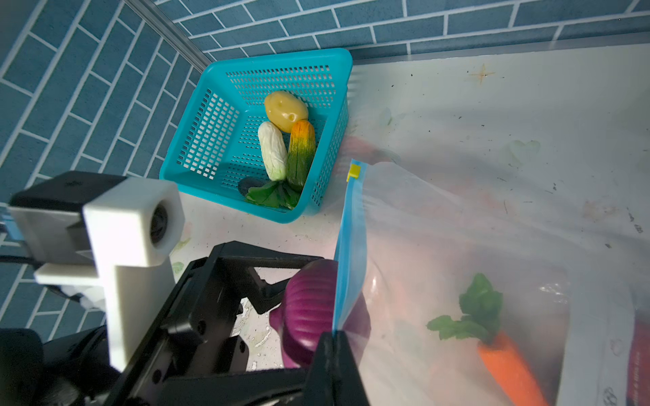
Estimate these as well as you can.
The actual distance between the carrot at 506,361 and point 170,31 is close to 34.1 inches.
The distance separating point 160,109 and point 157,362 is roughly 26.9 inches.
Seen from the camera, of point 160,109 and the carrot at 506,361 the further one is point 160,109.
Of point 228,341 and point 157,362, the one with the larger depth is point 228,341.
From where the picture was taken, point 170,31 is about 22.4 inches away.
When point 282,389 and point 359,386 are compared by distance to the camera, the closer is point 359,386.
